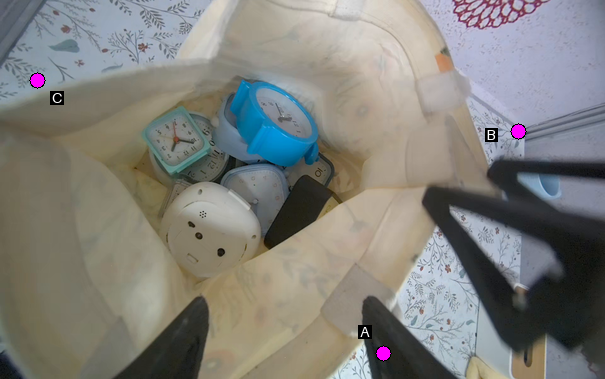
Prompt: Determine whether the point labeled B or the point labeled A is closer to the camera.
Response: The point labeled B and the point labeled A differ in depth, and the closer of them is the point labeled A.

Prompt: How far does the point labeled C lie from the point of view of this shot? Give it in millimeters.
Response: The point labeled C sits 290 mm from the camera.

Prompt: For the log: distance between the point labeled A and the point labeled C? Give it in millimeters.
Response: Between the point labeled A and the point labeled C, the distance is 477 mm.

